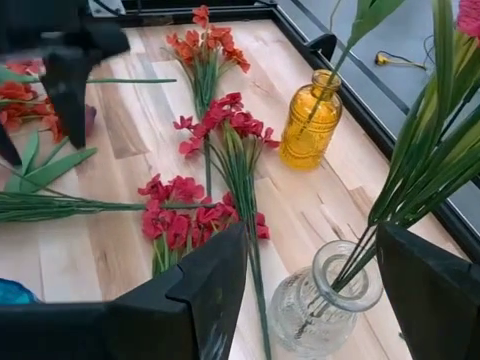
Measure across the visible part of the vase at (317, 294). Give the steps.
Actual size ≈ 6.2 cm
Edge pixels: (293, 274), (354, 324)
Apparent size = √((354 - 293)² + (324 - 274)²) = 79 px
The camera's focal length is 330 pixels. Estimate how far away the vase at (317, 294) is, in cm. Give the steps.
Depth = focal length · actual size / apparent size = 330 · 6.2 / 79 = 25.9 cm
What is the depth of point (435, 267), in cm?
7.3
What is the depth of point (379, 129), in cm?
51.0
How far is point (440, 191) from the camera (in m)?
0.17
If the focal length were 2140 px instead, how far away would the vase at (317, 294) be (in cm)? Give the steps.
Depth = focal length · actual size / apparent size = 2140 · 6.2 / 79 = 167.9 cm
